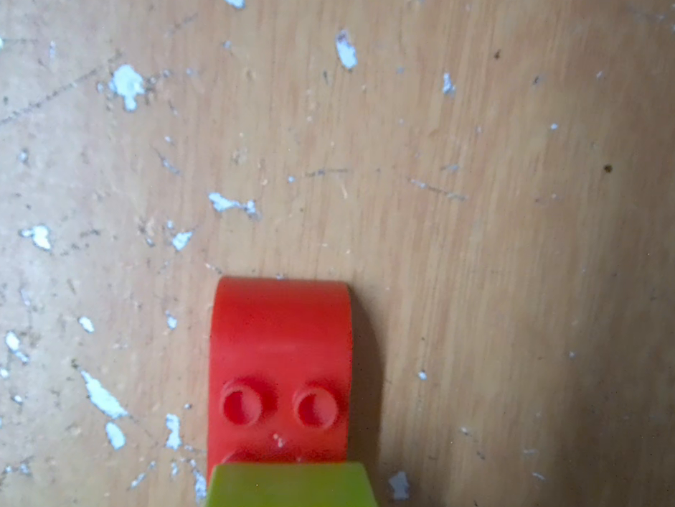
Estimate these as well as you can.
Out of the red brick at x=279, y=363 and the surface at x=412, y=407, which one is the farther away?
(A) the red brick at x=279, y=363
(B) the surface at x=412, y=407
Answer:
B
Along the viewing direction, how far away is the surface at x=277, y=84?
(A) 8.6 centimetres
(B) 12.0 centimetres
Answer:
B
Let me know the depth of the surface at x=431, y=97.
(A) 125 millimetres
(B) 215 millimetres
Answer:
A
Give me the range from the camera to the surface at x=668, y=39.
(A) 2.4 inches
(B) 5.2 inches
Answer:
B
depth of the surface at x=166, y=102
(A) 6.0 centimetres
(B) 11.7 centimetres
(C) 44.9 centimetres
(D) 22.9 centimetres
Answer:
B
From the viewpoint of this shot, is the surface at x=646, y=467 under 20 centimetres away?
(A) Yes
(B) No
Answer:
A
